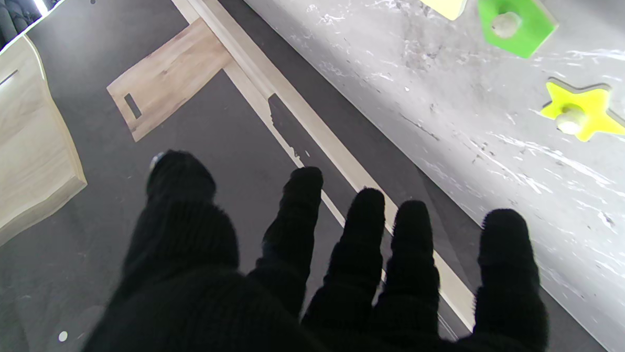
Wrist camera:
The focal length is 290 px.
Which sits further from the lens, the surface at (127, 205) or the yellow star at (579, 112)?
The surface at (127, 205).
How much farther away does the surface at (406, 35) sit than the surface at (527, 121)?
4.5 centimetres.
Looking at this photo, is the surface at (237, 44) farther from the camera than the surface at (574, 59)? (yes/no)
Yes.
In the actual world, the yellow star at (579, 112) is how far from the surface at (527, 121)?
4.2 centimetres.
